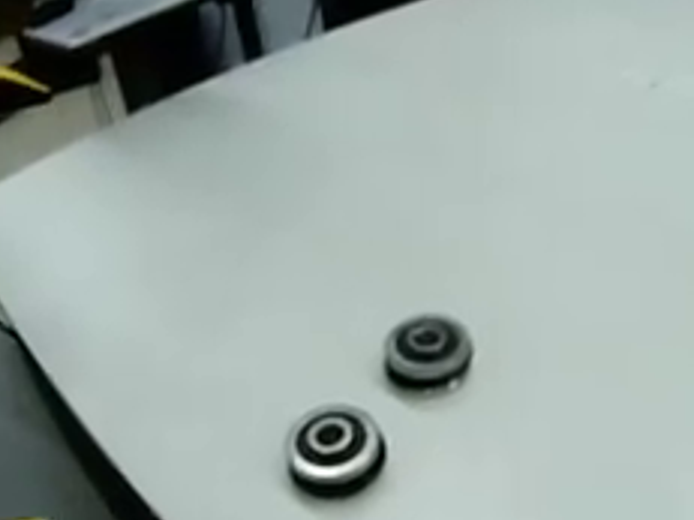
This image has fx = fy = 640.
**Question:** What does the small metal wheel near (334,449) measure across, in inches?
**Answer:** 1.6in.

